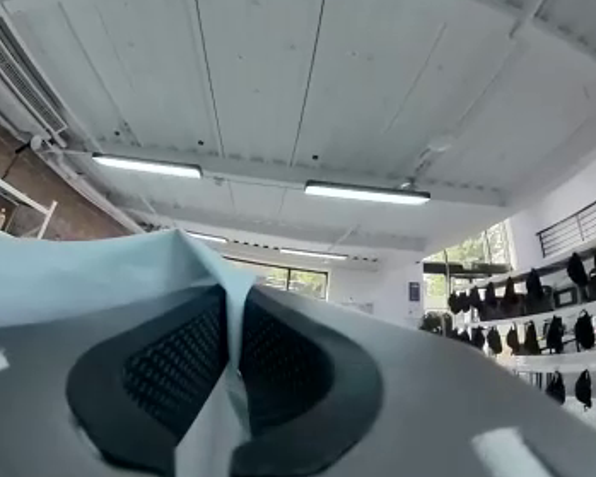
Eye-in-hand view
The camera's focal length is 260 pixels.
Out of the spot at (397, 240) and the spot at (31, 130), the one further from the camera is the spot at (397, 240).
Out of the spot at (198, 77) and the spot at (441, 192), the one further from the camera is the spot at (441, 192).
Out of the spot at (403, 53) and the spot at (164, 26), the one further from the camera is the spot at (403, 53).
